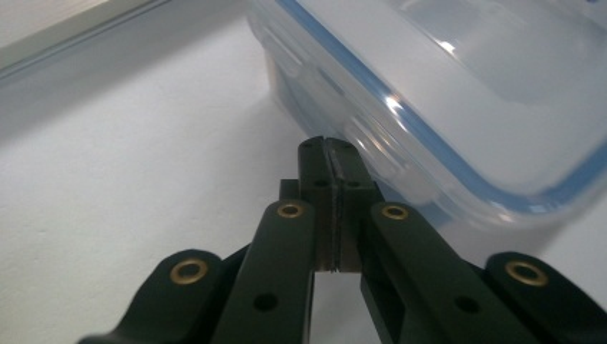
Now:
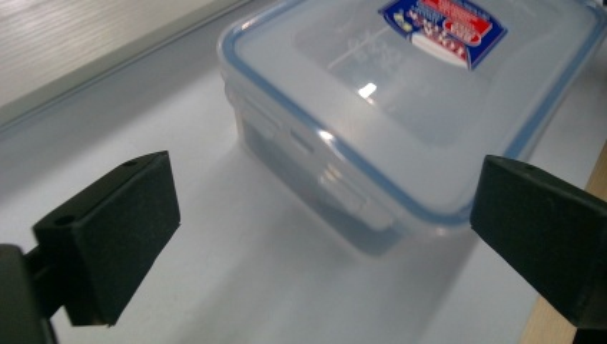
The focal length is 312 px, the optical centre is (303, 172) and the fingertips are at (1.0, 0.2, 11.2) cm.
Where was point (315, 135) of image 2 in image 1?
[349, 74]
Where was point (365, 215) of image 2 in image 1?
[402, 183]
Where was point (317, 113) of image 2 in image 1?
[358, 48]
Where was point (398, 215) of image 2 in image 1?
[447, 188]
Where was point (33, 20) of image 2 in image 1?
out of view
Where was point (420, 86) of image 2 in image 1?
[520, 31]
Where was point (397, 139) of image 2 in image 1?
[467, 92]
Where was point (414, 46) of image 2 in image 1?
out of view
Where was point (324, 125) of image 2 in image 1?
[365, 63]
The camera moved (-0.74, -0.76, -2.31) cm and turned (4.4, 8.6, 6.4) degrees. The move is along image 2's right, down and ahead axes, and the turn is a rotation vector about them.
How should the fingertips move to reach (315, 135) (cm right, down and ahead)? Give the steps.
Same point in image 1: (349, 74)
Lens distortion: small
Corrected for the turn = (349, 74) rotated by (-4.4, -8.6, -6.4) degrees = (292, 99)
Parallax in y = 99 − 135 = -36 px
Pixels from centre = 99 − 172 = -73 px
Depth = (focal length × move down − pixels from centre × move ahead) / parallax = (312 × (-0.76) − (-73) × (-2.31)) / (-36) = (-237.12 − 168.63) / (-36) = -405.75 / (-36) = 11.3 cm
Right of the camera = (x − centre x) × depth / focal length = (315 − 303) × 11.3 / 312 = 0.4 cm
Down from the camera = (y − centre y) × depth / focal length = (135 − 172) × 11.3 / 312 = -1.3 cm
Offset = (right, down, depth) − fingertips = (0.4, -1.3, 11.3) − (1.0, 0.2, 11.2) = (-0.6, -1.5, 0.1) cm
Between the fingers? maybe
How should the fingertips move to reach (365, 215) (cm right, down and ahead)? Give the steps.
Same point in image 1: (402, 183)
Lens distortion: small
Corrected for the turn = (402, 183) rotated by (-4.4, -8.6, -6.4) degrees = (355, 198)
Parallax in y = 198 − 215 = -17 px
Pixels from centre = 198 − 172 = 26 px
Depth = (focal length × move down − pixels from centre × move ahead) / parallax = (312 × (-0.76) − 26 × (-2.31)) / (-17) = (-237.12 − (-60.06)) / (-17) = -177.06 / (-17) = 10.4 cm
Right of the camera = (x − centre x) × depth / focal length = (365 − 303) × 10.4 / 312 = 2.1 cm
Down from the camera = (y − centre y) × depth / focal length = (215 − 172) × 10.4 / 312 = 1.4 cm
Offset = (right, down, depth) − fingertips = (2.1, 1.4, 10.4) − (1.0, 0.2, 11.2) = (1.1, 1.2, -0.8) cm
Between the fingers? yes
